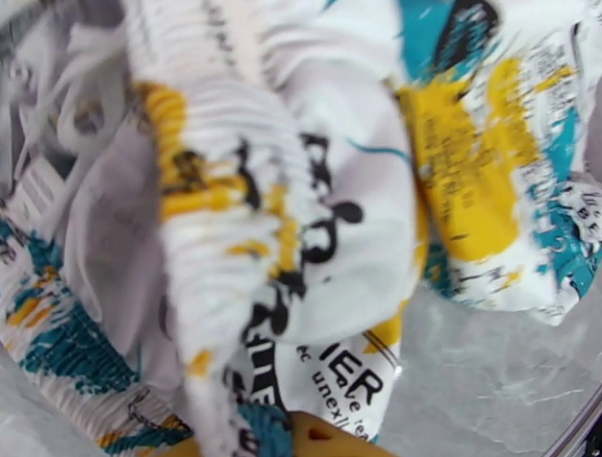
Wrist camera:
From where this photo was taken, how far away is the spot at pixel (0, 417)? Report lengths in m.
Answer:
roughly 0.12 m
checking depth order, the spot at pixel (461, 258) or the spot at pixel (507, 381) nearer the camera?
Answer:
the spot at pixel (461, 258)
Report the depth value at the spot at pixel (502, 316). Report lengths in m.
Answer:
roughly 0.24 m
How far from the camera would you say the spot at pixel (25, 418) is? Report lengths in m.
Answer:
roughly 0.13 m
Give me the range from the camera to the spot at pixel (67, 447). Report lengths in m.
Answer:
roughly 0.14 m
